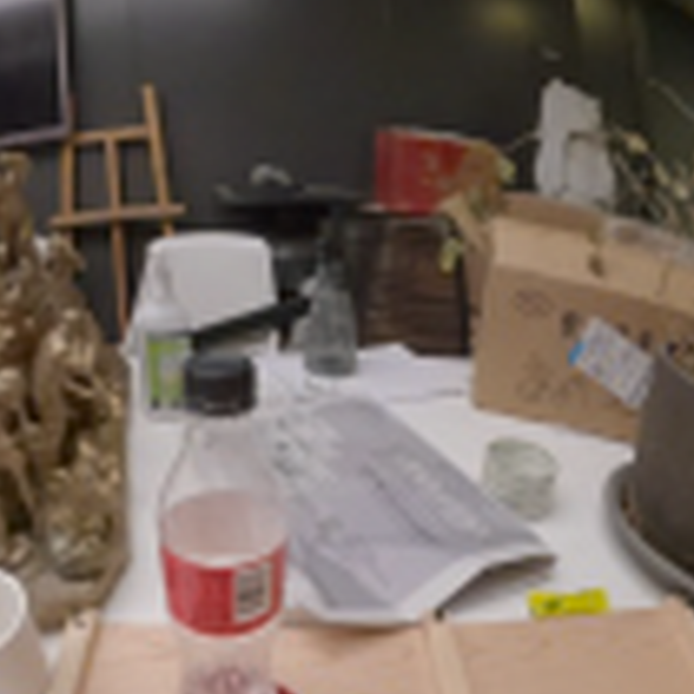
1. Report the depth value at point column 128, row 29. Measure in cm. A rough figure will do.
Around 196 cm.
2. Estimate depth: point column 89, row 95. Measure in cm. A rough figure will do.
It's roughly 201 cm from the lens.
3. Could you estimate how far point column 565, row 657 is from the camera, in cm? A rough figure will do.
About 39 cm.
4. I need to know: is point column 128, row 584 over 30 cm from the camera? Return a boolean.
True
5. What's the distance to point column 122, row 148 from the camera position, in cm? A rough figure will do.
Somewhere near 210 cm.
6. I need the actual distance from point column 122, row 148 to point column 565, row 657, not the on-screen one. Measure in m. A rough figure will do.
approx 2.26 m
